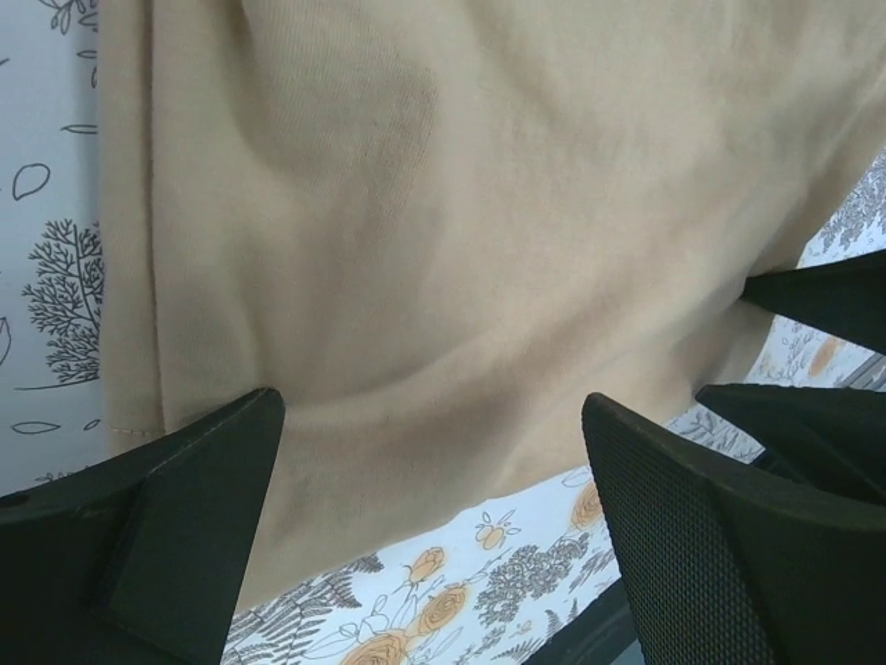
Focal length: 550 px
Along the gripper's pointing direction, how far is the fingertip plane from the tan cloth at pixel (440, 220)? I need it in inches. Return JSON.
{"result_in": 1.6}
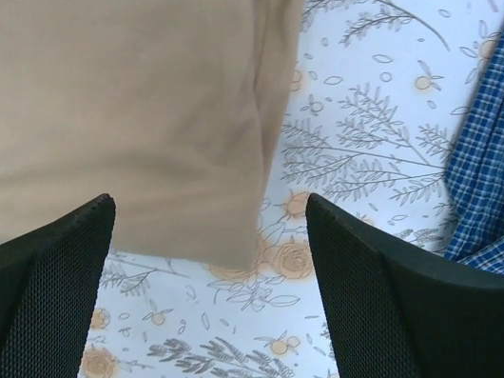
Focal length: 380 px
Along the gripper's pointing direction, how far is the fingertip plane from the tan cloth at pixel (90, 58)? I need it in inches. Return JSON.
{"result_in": 4.7}
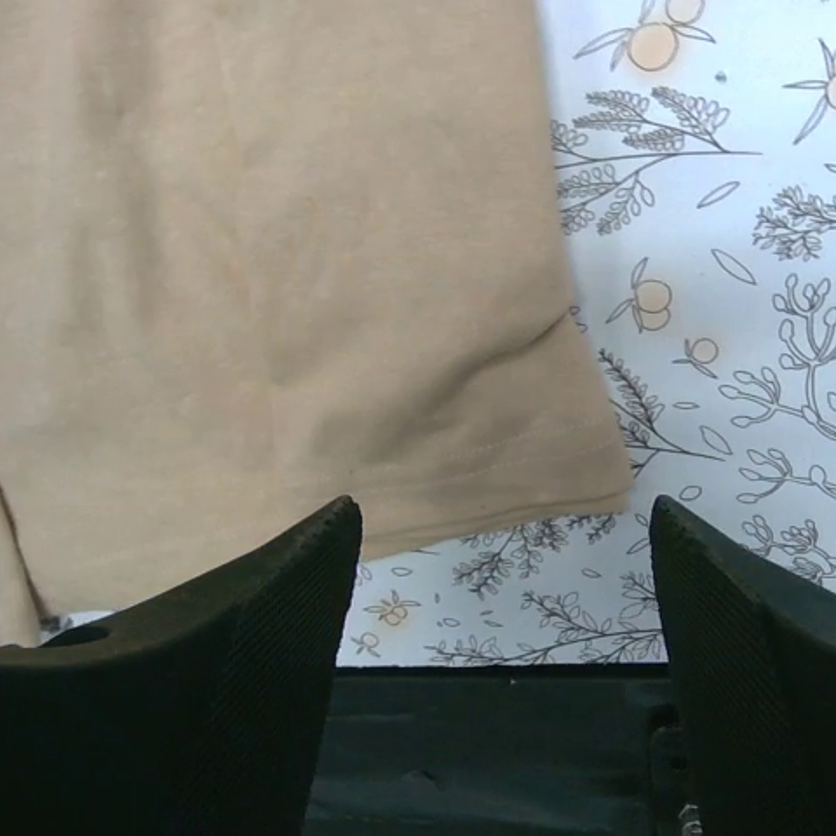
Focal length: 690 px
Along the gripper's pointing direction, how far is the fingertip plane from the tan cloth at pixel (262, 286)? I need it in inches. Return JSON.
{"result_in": 3.1}
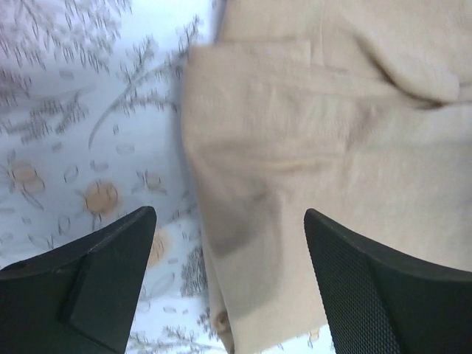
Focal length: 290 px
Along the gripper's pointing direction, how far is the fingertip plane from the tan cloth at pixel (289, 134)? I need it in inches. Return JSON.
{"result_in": 1.9}
